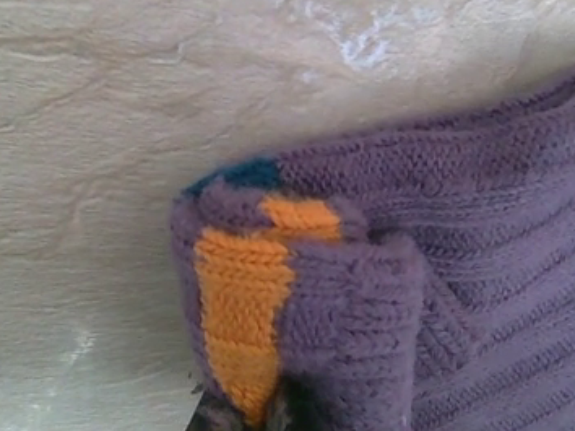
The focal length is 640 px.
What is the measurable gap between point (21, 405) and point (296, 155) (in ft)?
0.188

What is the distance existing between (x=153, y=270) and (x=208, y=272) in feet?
0.063

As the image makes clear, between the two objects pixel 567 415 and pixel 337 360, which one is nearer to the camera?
pixel 337 360

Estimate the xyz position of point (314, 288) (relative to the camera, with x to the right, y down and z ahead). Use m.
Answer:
(0.003, 0.009, 0.077)

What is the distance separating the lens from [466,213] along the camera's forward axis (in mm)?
98

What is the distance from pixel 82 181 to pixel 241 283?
0.026m

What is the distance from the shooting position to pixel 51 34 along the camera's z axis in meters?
0.074

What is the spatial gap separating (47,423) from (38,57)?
0.059 m

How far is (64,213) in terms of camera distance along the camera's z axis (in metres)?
0.085

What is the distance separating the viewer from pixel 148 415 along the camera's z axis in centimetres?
10.6

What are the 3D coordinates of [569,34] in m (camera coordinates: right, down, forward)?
(0.044, -0.028, 0.101)

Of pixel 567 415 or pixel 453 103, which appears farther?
pixel 567 415

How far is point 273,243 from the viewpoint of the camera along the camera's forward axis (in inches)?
3.03

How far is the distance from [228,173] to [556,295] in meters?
0.066

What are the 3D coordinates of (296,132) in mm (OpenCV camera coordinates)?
(1, -12, 92)

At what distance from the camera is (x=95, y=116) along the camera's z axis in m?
0.080

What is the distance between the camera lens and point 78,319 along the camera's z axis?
9.3 cm

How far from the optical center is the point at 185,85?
0.272 feet

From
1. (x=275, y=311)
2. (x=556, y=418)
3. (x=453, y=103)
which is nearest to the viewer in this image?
(x=275, y=311)

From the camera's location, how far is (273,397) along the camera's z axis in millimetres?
79

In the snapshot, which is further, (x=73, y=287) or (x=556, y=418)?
(x=556, y=418)

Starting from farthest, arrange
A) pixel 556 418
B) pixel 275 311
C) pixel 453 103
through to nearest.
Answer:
pixel 556 418
pixel 453 103
pixel 275 311
